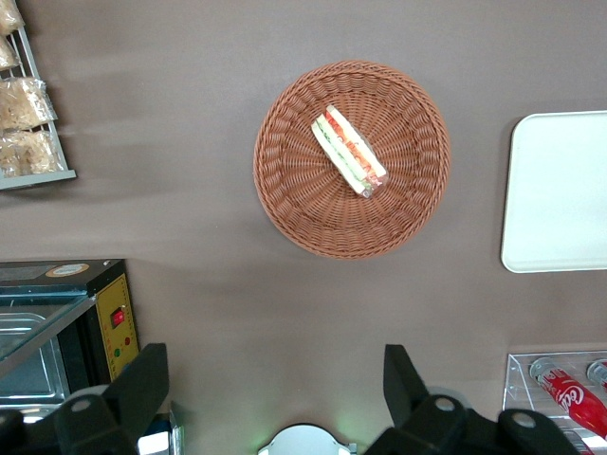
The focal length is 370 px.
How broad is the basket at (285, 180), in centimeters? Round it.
29 centimeters
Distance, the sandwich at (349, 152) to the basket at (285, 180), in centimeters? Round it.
13 centimeters
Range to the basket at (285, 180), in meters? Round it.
0.60 meters
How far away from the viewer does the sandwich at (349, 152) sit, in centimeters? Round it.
51 centimeters
